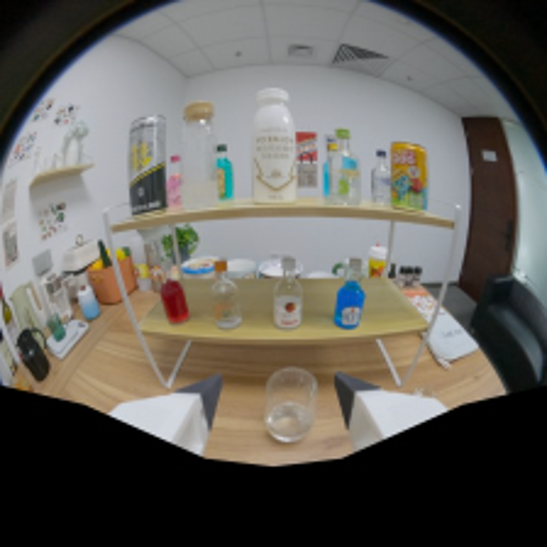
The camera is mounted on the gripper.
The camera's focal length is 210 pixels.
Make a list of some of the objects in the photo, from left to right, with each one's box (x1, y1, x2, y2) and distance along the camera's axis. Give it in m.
1. two-tier shelf rack: [103, 198, 462, 388]; 0.322 m
2. black beverage can: [129, 115, 166, 215]; 0.187 m
3. red liquid bottle: [161, 269, 190, 322]; 0.291 m
4. clear glass bottle: [166, 154, 183, 210]; 0.317 m
5. glass jar with lid: [181, 100, 217, 210]; 0.211 m
6. clear glass bottle: [212, 259, 242, 330]; 0.276 m
7. clear glass bottle: [217, 144, 234, 200]; 0.321 m
8. white bottle: [252, 88, 298, 203]; 0.205 m
9. clear drinking glass: [264, 366, 317, 442]; 0.209 m
10. clear glass bottle: [274, 256, 303, 330]; 0.273 m
11. clear glass bottle: [327, 129, 361, 205]; 0.216 m
12. blue liquid bottle: [335, 259, 366, 330]; 0.270 m
13. clear glass bottle: [371, 149, 391, 205]; 0.292 m
14. yellow beverage can: [391, 142, 427, 210]; 0.193 m

